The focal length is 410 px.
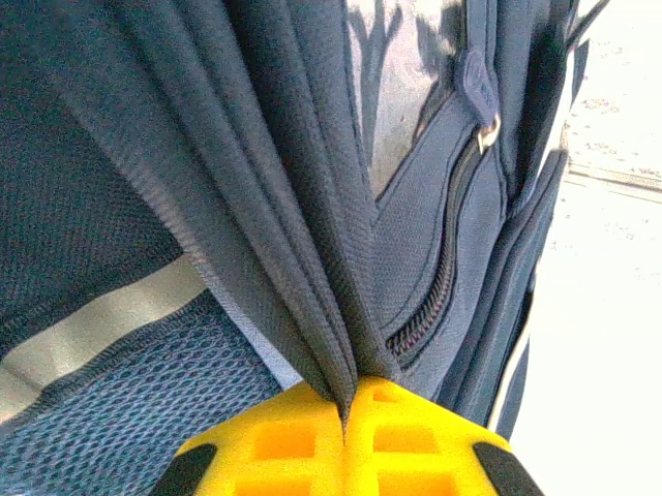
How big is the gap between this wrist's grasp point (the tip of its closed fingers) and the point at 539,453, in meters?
0.684

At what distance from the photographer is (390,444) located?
2.78 inches

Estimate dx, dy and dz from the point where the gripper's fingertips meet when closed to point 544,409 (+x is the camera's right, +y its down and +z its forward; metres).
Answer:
(0.332, 0.222, 0.549)

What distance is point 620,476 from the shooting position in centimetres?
57.1

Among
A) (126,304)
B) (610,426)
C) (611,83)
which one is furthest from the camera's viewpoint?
(610,426)

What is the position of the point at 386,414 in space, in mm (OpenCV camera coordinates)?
(9, 30, 72)

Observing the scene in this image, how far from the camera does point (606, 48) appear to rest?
447 mm

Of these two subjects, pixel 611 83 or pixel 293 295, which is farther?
pixel 611 83

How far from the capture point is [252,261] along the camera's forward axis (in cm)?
7.2

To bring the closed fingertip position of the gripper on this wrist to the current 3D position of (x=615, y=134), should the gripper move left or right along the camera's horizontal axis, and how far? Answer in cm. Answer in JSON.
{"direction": "right", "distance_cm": 40.4}

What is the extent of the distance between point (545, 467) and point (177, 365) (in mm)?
710

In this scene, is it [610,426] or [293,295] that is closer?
[293,295]

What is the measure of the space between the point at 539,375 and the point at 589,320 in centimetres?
11.9

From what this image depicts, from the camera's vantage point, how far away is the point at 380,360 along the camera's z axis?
91 mm

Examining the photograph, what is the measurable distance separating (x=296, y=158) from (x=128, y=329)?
0.050 meters

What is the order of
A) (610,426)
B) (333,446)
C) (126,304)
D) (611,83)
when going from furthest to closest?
(610,426) > (611,83) > (126,304) > (333,446)

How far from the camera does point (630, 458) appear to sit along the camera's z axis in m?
0.571

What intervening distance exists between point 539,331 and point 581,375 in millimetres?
89

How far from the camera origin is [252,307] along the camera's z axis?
0.239 feet

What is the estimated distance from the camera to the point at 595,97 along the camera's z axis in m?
0.525

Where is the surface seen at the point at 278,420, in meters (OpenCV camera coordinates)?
(-0.010, 0.030, 0.071)

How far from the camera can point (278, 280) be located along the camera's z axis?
7.3 cm

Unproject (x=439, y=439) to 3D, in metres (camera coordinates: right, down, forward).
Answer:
(0.017, 0.031, 0.065)

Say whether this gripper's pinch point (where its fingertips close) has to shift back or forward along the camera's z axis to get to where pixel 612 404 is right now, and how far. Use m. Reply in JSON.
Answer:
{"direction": "forward", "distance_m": 0.507}

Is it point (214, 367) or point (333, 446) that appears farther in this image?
point (214, 367)

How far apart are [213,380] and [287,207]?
48 millimetres
